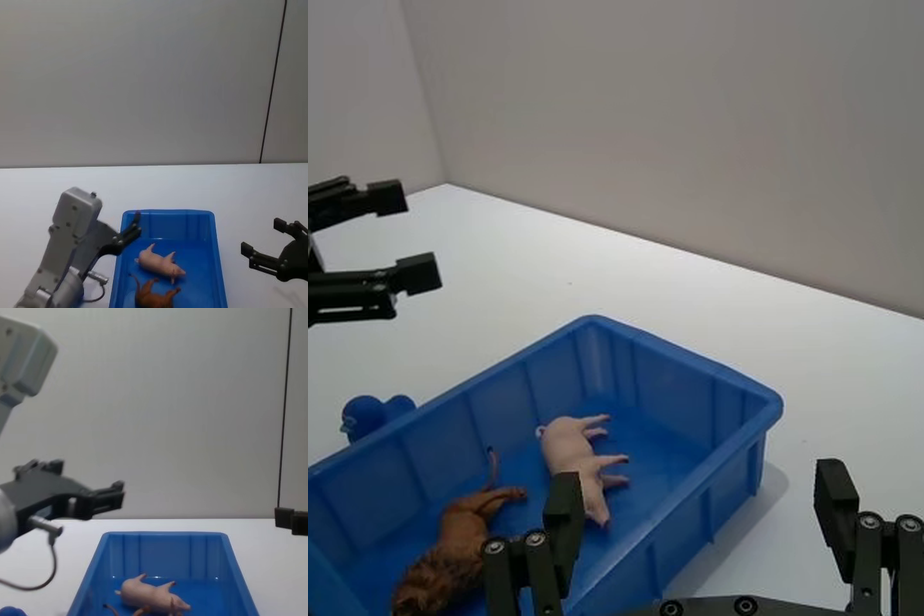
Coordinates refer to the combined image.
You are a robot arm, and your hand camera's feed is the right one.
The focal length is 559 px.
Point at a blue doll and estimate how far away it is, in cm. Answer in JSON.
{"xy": [366, 416], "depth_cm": 38.7}
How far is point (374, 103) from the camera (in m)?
0.811
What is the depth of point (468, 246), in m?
0.720
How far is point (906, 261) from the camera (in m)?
0.532
